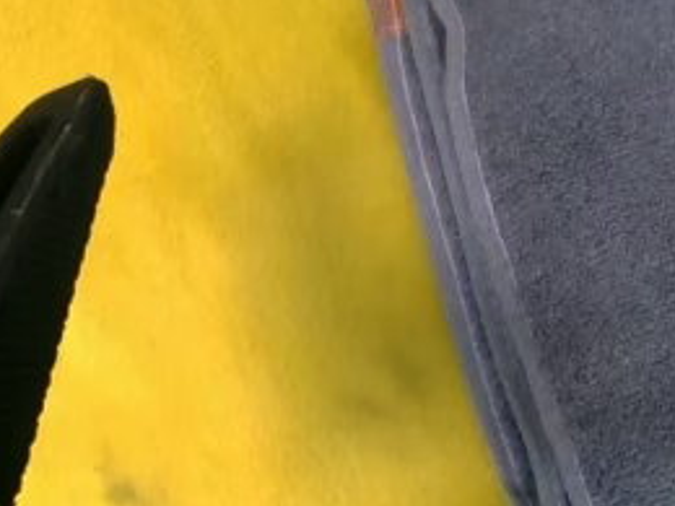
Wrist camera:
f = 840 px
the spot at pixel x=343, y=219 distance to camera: 21.6 cm.
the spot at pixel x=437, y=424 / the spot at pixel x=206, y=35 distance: 11.8 cm.
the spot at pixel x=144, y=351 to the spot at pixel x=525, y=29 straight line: 12.4 cm.
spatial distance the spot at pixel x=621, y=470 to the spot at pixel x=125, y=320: 12.9 cm.
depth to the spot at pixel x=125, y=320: 21.5 cm.
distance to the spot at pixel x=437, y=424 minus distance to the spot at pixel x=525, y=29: 3.0 cm.
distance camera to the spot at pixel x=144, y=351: 21.6 cm.
